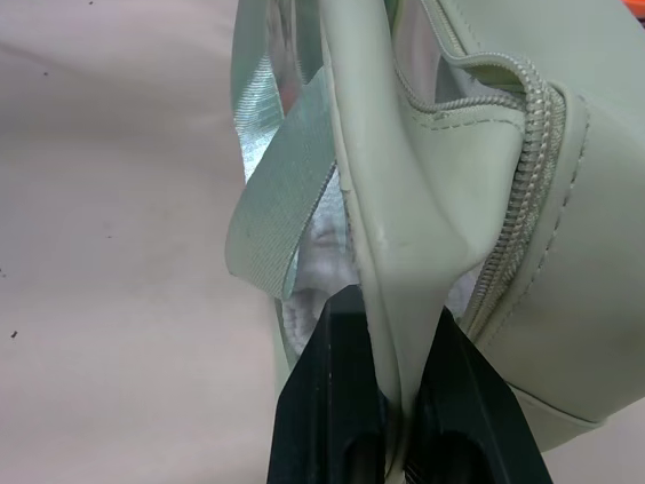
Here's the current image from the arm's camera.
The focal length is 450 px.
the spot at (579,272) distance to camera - 77 mm.
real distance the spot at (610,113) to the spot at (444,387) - 53 mm.
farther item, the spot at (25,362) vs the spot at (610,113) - The spot at (25,362).
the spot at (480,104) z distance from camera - 74 mm.
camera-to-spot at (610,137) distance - 71 mm.
